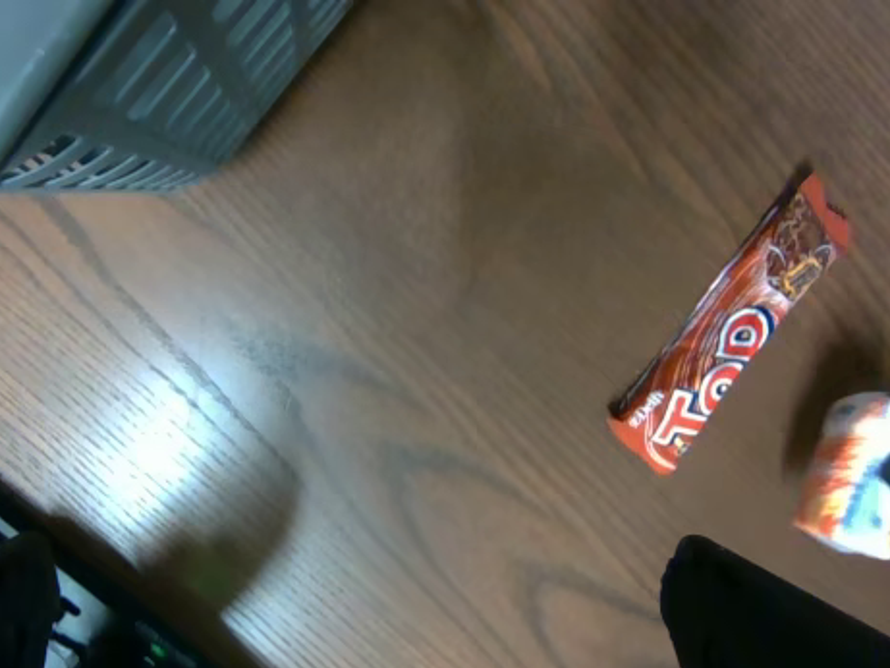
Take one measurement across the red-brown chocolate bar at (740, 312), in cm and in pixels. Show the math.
Physical span ≈ 17.6 cm
Edge pixels: (633, 448), (827, 205)
Span in the image = √((827 − 633)² + (448 − 205)²) = 311 px
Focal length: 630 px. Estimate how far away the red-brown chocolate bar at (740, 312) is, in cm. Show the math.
Depth = focal length × physical span ÷ span in the image = 630 × 17.6 ÷ 311 = 35.7 cm
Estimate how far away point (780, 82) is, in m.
0.352
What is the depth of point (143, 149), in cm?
19.5
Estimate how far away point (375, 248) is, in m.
0.365
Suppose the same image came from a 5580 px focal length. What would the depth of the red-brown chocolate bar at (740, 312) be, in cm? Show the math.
Depth = focal length × physical span ÷ span in the image = 5580 × 17.6 ÷ 311 = 315.8 cm
